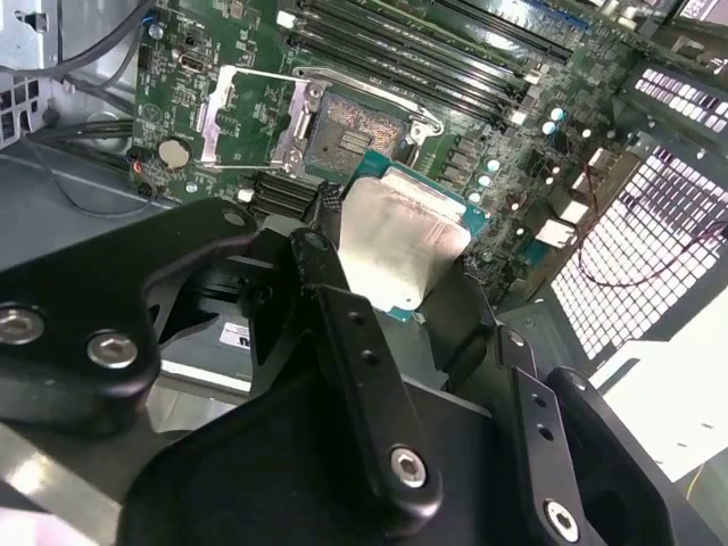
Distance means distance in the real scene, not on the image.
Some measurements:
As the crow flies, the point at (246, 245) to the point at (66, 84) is 28 cm.
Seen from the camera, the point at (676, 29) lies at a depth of 23 cm.
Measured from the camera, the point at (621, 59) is 27 cm away.
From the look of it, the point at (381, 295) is 15 cm from the camera.
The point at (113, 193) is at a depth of 32 cm.
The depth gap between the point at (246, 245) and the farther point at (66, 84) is 20 cm.
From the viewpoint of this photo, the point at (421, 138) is 30 cm away.
